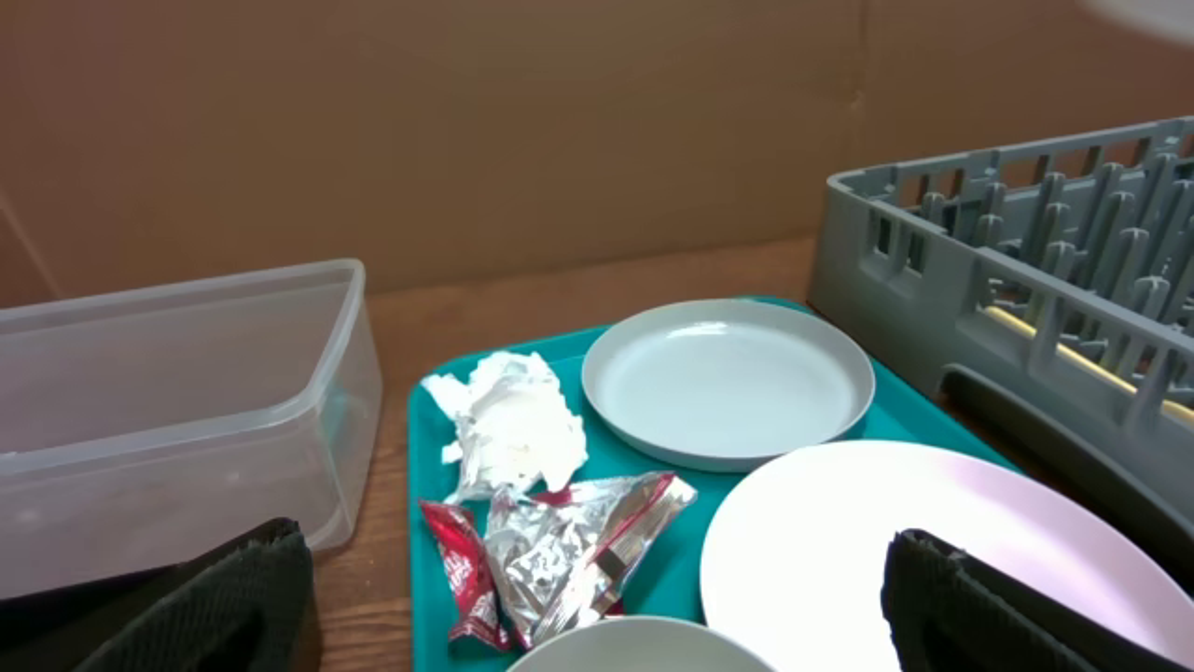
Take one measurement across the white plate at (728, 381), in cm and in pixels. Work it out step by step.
Real size ≈ 18.4 cm
Edges: (587, 393), (874, 377)
Apparent size = √((874 − 587)² + (393 − 377)²) = 287 px
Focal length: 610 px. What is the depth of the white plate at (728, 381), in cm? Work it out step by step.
Depth = focal length × real size ÷ apparent size = 610 × 18.4 ÷ 287 = 39.1 cm
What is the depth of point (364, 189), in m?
0.567
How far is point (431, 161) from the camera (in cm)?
56.2
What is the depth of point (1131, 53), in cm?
59.6
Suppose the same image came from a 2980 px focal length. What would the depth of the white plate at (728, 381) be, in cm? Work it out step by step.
Depth = focal length × real size ÷ apparent size = 2980 × 18.4 ÷ 287 = 191.1 cm
